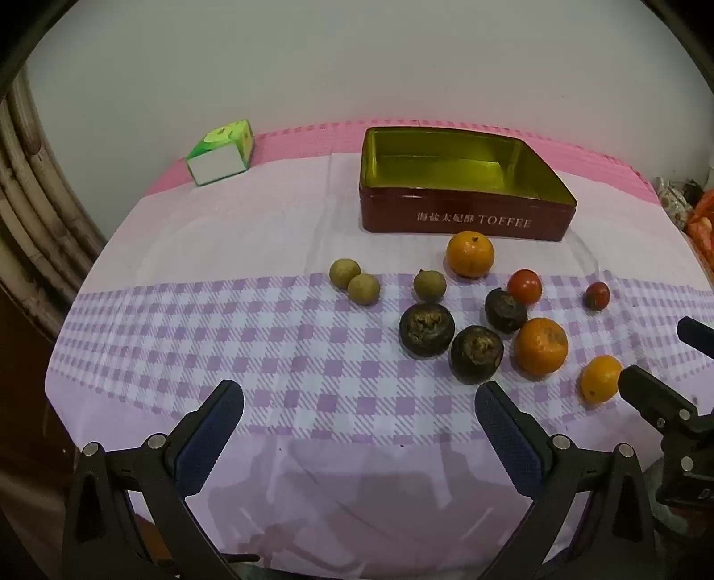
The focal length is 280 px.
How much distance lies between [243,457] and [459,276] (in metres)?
0.222

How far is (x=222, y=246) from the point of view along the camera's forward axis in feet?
0.911

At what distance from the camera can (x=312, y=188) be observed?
1.065 feet

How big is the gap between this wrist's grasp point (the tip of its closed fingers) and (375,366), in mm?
60

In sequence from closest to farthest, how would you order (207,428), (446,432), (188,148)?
(207,428) → (446,432) → (188,148)

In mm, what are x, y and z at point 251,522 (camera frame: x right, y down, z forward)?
(-71, 145, 127)

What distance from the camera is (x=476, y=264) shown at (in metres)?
0.206

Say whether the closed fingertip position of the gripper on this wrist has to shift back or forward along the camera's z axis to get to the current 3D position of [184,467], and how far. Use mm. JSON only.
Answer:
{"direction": "back", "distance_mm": 74}

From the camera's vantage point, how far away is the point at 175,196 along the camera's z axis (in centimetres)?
37.7

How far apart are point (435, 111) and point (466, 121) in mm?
68

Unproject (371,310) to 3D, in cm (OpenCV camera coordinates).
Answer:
(0.9, 0.7, 21.4)

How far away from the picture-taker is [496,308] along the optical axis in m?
0.181

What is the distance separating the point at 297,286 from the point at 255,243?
0.084 metres

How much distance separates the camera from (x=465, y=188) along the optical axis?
0.305 m

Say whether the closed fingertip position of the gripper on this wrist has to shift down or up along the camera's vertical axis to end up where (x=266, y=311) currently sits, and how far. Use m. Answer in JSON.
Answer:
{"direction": "up", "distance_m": 0.026}

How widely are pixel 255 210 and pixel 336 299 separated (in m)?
0.179

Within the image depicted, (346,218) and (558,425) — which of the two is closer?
(558,425)

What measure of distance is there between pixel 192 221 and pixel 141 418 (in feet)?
0.869

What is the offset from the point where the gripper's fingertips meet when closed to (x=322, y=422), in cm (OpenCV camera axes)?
(-2.4, 4.5, 3.7)

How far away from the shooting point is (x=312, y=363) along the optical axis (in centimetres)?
19.2

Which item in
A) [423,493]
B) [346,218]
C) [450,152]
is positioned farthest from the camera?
[450,152]

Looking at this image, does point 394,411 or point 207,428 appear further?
point 394,411

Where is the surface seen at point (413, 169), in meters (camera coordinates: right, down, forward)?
(0.074, -0.178, 0.335)

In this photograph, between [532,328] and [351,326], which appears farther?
[351,326]

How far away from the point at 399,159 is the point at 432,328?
0.929ft

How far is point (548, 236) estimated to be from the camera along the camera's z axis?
241mm

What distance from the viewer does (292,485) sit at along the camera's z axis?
0.470ft
